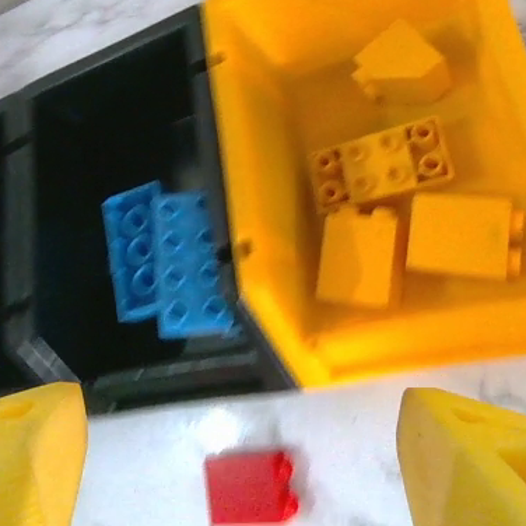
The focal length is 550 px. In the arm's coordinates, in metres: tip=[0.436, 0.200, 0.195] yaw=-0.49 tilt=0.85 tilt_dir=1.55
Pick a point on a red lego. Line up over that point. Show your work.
Red lego: pixel (249, 491)
Going straight down, the gripper lands at: (431, 388)
Gap right in the image: about -0.085 m
Gap up in the image: about -0.047 m
Image right, in the arm's axes = (cos(yaw), sin(yaw)) = (cos(-0.49), sin(-0.49)) = (0.882, -0.471)
Image up, in the arm's axes = (-sin(yaw), cos(yaw)) = (0.471, 0.882)
Move = gap right * image right + gap up * image up = -0.085 * (0.882, -0.471) + (-0.047) * (0.471, 0.882) = (-0.097, -0.001) m
Goal = tip + move = (0.436, 0.200) + (-0.097, -0.001) = (0.339, 0.199) m
Length of the move = sqrt((-0.097)^2 + (-0.001)^2) = 0.097 m
Lined up to begin with (within 0.02 m)? 0.097 >= 0.02, so no
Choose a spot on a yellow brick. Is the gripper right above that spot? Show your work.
Yellow brick: pixel (465, 235)
Going straight down, the gripper lands at: (431, 388)
Gap right in the image: about 0.025 m
Gap up in the image: about 0.061 m
Image right, in the arm's axes = (cos(yaw), sin(yaw)) = (cos(-0.49), sin(-0.49)) = (0.882, -0.471)
Image up, in the arm's axes = (-sin(yaw), cos(yaw)) = (0.471, 0.882)
Move = gap right * image right + gap up * image up = 0.025 * (0.882, -0.471) + 0.061 * (0.471, 0.882) = (0.051, 0.042) m
Goal = tip + move = (0.436, 0.200) + (0.051, 0.042) = (0.487, 0.242) m
Length of the move = sqrt(0.051^2 + 0.042^2) = 0.066 m
Lined up (within 0.02 m)? 0.066 >= 0.02, so no
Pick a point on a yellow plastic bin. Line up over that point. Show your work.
Yellow plastic bin: pixel (290, 32)
Going straight down, the gripper lands at: (431, 388)
Gap right in the image: about -0.043 m
Gap up in the image: about 0.171 m
Image right, in the arm's axes = (cos(yaw), sin(yaw)) = (cos(-0.49), sin(-0.49)) = (0.882, -0.471)
Image up, in the arm's axes = (-sin(yaw), cos(yaw)) = (0.471, 0.882)
Move = gap right * image right + gap up * image up = -0.043 * (0.882, -0.471) + 0.171 * (0.471, 0.882) = (0.043, 0.171) m
Goal = tip + move = (0.436, 0.200) + (0.043, 0.171) = (0.479, 0.371) m
Length of the move = sqrt(0.043^2 + 0.171^2) = 0.176 m
Lined up to begin with (within 0.02 m)? 0.176 >= 0.02, so no
